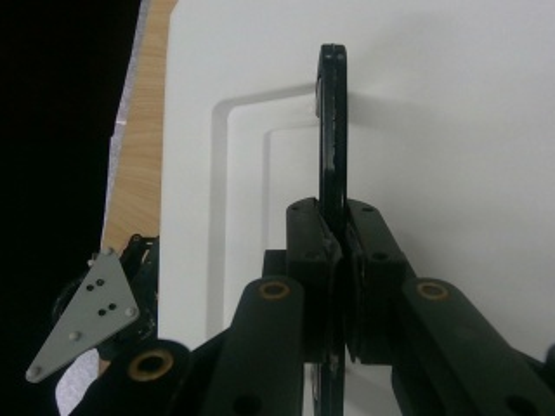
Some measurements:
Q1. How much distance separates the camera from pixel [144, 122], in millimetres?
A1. It's 447 mm away.

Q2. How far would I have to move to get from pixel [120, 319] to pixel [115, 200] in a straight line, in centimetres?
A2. ~24.9 cm

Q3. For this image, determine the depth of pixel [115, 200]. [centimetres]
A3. Approximately 47.3 cm.

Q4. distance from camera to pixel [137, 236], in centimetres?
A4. It's 35.3 cm away.

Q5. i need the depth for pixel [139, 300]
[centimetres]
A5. I'd estimate 31.2 cm.

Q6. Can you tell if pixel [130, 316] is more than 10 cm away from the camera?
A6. Yes

